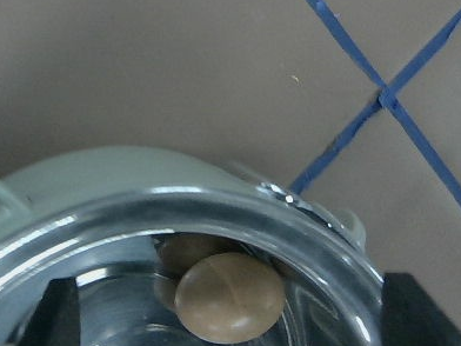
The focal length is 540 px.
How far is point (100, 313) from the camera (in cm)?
28.0
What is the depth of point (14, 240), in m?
0.190
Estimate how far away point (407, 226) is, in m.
0.384
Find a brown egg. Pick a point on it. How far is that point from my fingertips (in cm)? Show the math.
Where the fingertips would meet: at (227, 293), depth: about 16.0 cm
Brown egg: at (231, 293), depth: about 26.7 cm
Ahead = object depth - fingertip depth = 26.7 - 16.0 = 10.7 cm
Right of the fingertips: about 1.0 cm
Down from the fingertips: about 3.9 cm
Total distance = sqrt(ahead^2 + right^2 + down^2) = sqrt(10.7^2 + 1.0^2 + 3.9^2) = 11.4 cm
